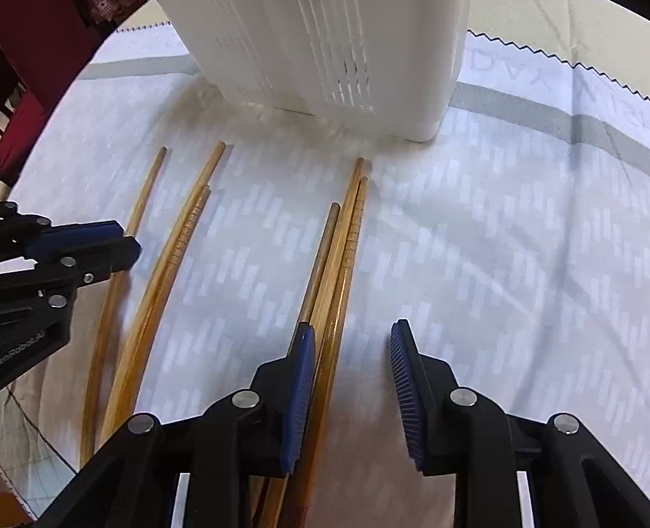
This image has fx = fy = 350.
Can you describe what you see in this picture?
Several wooden sticks that look like chopsticks lie in two groups on a pale patterned cloth, with a white plastic container behind them and black gripper fingers with blue pads in the foreground.
camera to the spot at pixel (555, 44) longer than camera to the spot at pixel (632, 380)? Write 1 for yes and 0 for no.
1
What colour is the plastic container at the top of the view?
It is white.
Check: the white patterned cloth @ (547, 272) nearer than 30 cm to camera? Write 1 for yes and 0 for no.
1
Camera distance of the spot at pixel (613, 278), in centimeters? Roughly is fine.
~12 cm
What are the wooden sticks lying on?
They are lying on a pale cloth with a woven pattern of short dashes.
What's the spatial distance between the white patterned cloth @ (547, 272) and the spot at pixel (613, 278), in centimeters? Roughly is fine.
~4 cm
